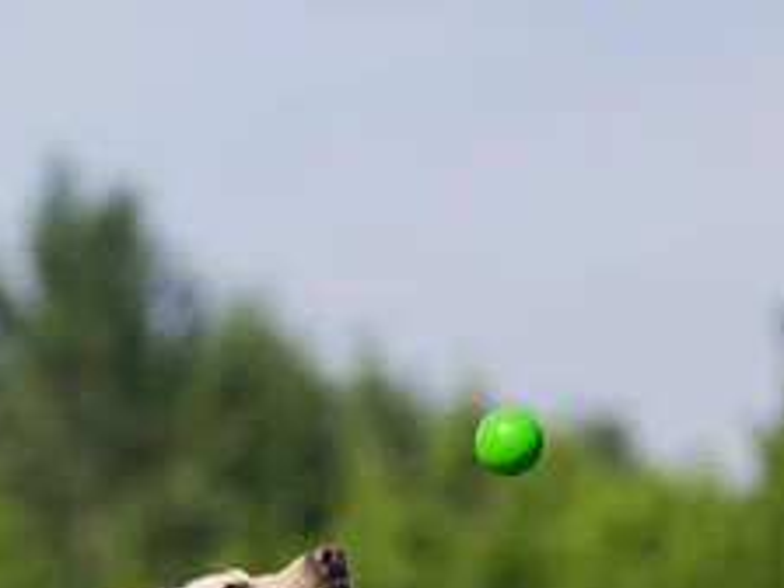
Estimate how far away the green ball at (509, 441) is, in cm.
1381.2
